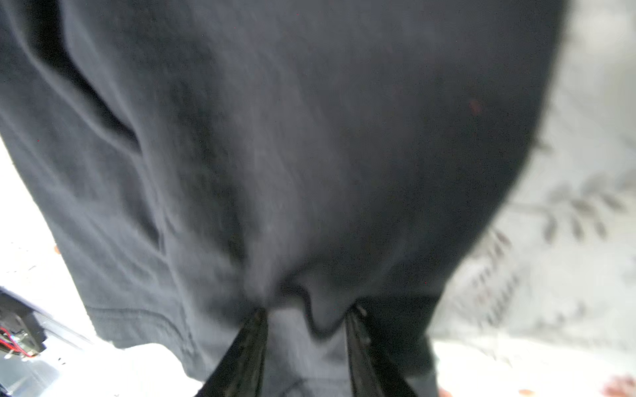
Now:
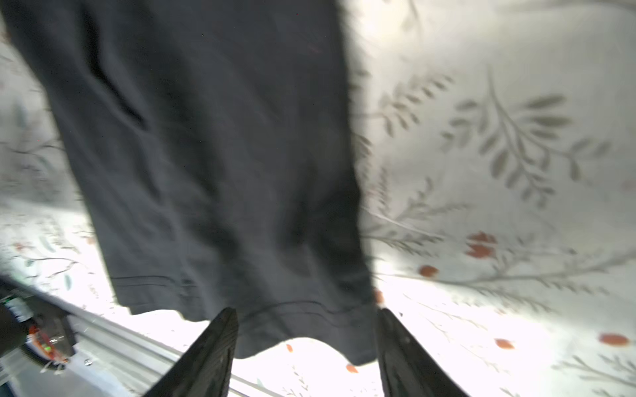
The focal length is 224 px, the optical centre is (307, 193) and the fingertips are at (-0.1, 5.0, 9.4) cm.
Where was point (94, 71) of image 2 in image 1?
[50, 54]
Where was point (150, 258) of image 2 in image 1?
[142, 292]
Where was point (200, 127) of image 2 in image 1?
[232, 168]
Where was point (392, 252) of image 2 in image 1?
[483, 364]
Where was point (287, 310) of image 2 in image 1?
[319, 385]
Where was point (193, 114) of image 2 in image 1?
[223, 149]
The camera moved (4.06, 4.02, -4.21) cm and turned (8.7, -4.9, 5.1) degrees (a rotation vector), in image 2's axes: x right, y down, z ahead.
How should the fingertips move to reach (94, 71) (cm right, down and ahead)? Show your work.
Match in image 1: (50, 54)
Lens distortion: small
With the camera's turn undone = (50, 54) rotated by (-8.7, 4.9, -5.1) degrees = (97, 125)
Shift in y = 125 - 71 = 54 px
Pixels from centre = 125 - 193 = -68 px
Depth = (focal length * move down - pixels from centre * move ahead) / shift = (224 * 4.02 - (-68) * (-4.21)) / 54 = (900.48 - 286.28) / 54 = 614.2 / 54 = 11.4 cm
Right of the camera ≈ -10.9 cm
Down from the camera ≈ -5.9 cm
From the fingertips = (right, down, depth) - fingertips = (-10.9, -5.9, 11.4) - (-0.1, 5.0, 9.4) = (-10.8, -10.9, 2.0) cm
If I closed now, would that point be between the fingertips? no
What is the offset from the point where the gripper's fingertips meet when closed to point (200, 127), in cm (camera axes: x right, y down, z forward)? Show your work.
Match in image 1: (232, 168)
Lens distortion: small
With the camera's turn undone = (232, 168) rotated by (-8.7, 4.9, -5.1) degrees = (253, 208)
Shift in y = 208 - 127 = 81 px
Pixels from centre = 208 - 193 = 15 px
Depth = (focal length * move down - pixels from centre * move ahead) / shift = (224 * 4.02 - 15 * (-4.21)) / 81 = (900.48 - (-63.15)) / 81 = 963.63 / 81 = 11.9 cm
Right of the camera ≈ -5.7 cm
Down from the camera ≈ -3.3 cm
From the fingertips = (right, down, depth) - fingertips = (-5.7, -3.3, 11.9) - (-0.1, 5.0, 9.4) = (-5.6, -8.3, 2.5) cm
If I closed now, would that point be between the fingertips? no
